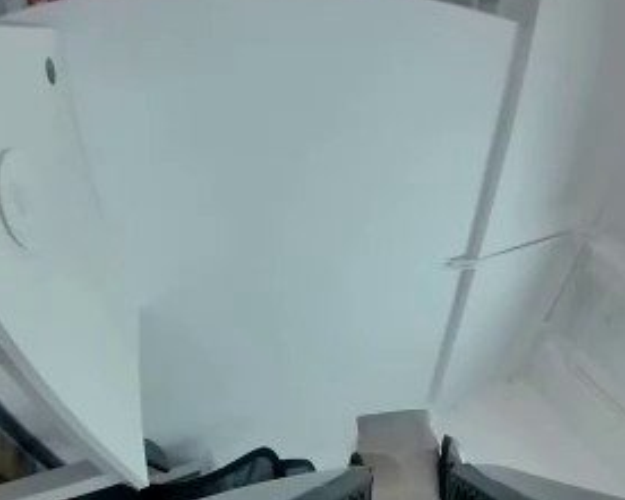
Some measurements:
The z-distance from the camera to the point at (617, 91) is 3.7 feet.
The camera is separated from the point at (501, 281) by 5.1 feet.
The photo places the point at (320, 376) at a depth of 5.0 feet.
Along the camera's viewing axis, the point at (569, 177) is 4.4 feet out.
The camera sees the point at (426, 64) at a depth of 3.1 feet.
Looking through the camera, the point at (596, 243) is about 5.2 feet away.
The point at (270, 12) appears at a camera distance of 2.6 feet.
